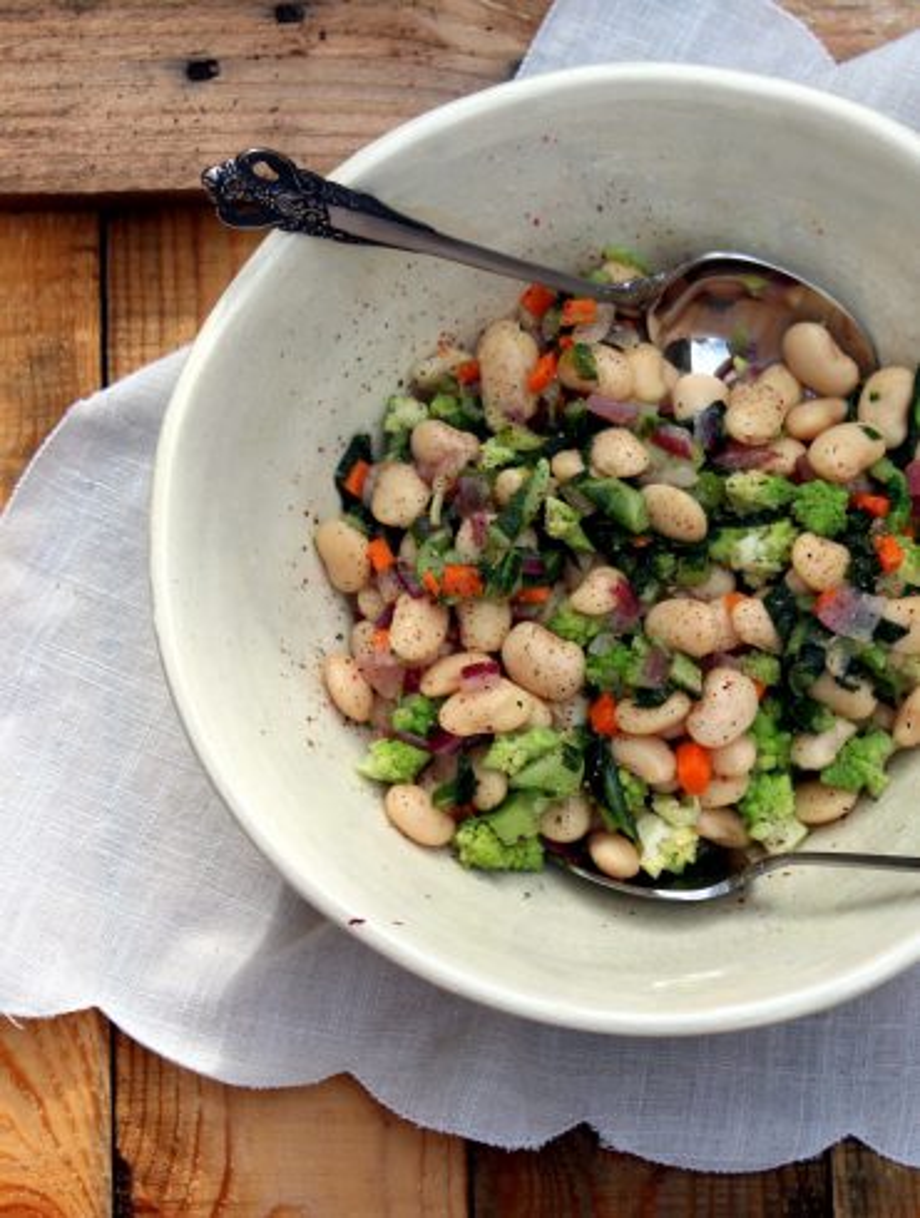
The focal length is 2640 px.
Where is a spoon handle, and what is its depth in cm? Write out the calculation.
Pixel: (376, 224)
Endpoints: (202, 175), (650, 299)
Apparent size = √((650 − 202)² + (299 − 175)²) = 465 px
Real size ≈ 11.6 cm
Distance = focal length × real size ÷ apparent size = 2640 × 11.6 ÷ 465 = 65.9 cm
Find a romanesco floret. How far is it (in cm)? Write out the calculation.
Pixel: (493, 848)
Endpoints: (453, 836), (540, 861)
Apparent size = √((540 − 453)² + (861 − 836)²) = 91 px
Real size ≈ 2.4 cm
Distance = focal length × real size ÷ apparent size = 2640 × 2.4 ÷ 91 = 69.6 cm
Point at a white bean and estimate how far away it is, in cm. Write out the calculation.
Pixel: (506, 374)
Endpoints: (506, 321), (506, 426)
Apparent size = 426 − 321 = 105 px
Real size ≈ 2.8 cm
Distance = focal length × real size ÷ apparent size = 2640 × 2.8 ÷ 105 = 70.4 cm
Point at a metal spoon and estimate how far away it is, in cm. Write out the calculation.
Pixel: (665, 299)
Endpoints: (202, 180), (874, 349)
Apparent size = √((874 − 202)² + (349 − 180)²) = 693 px
Real size ≈ 18.8 cm
Distance = focal length × real size ÷ apparent size = 2640 × 18.8 ÷ 693 = 71.6 cm
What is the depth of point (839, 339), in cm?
71.7
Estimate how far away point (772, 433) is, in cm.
70.1
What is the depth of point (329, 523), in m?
0.710
